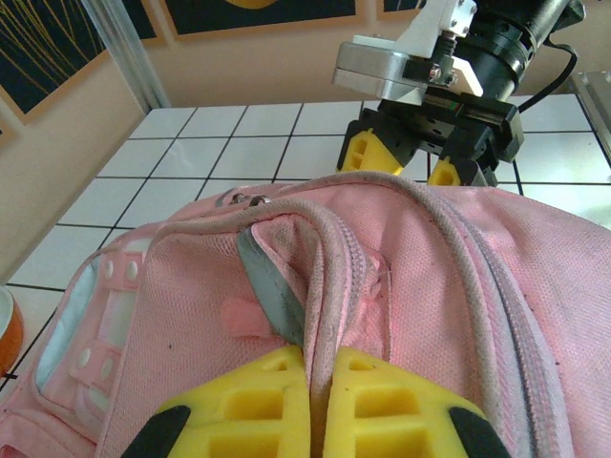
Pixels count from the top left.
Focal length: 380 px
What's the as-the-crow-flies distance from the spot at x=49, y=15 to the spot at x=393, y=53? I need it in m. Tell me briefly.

It comes to 0.60 metres.

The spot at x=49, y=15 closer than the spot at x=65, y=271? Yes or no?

No

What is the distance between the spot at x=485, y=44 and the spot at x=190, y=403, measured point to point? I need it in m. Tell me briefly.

About 0.26 metres.

